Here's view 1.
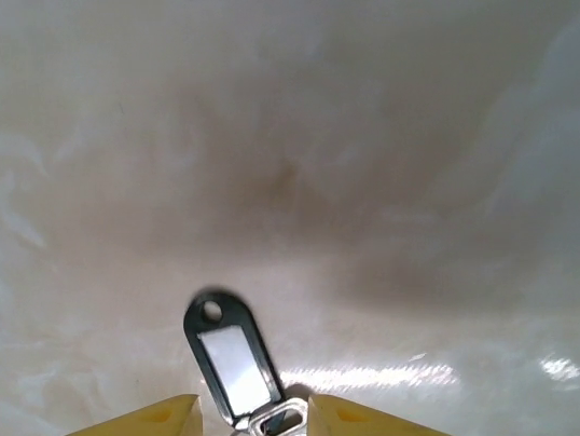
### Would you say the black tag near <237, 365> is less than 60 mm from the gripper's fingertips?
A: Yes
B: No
A

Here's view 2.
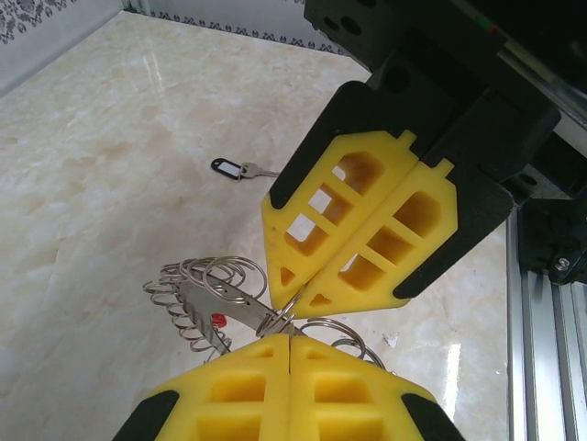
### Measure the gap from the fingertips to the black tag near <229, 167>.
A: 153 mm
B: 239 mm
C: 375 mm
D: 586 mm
C

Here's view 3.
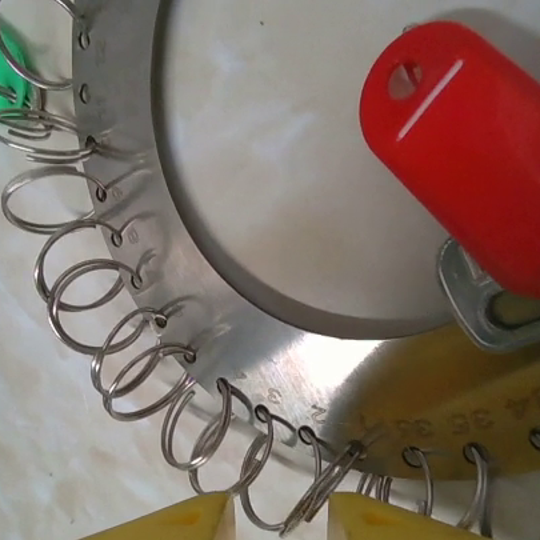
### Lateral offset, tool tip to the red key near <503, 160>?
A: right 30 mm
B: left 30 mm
A

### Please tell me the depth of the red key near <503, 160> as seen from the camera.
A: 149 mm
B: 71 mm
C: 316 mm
B

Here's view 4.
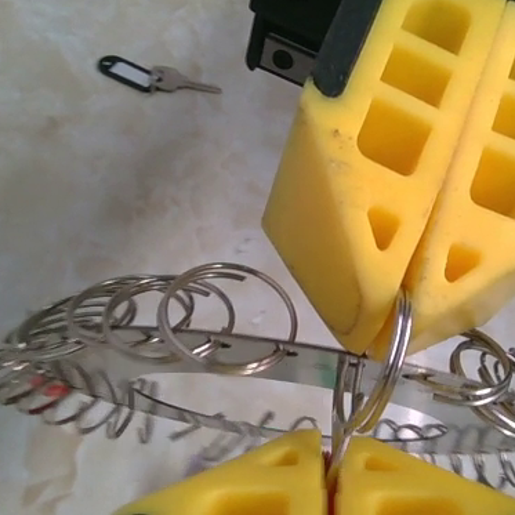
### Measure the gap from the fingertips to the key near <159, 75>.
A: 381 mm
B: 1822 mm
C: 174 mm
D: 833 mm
A

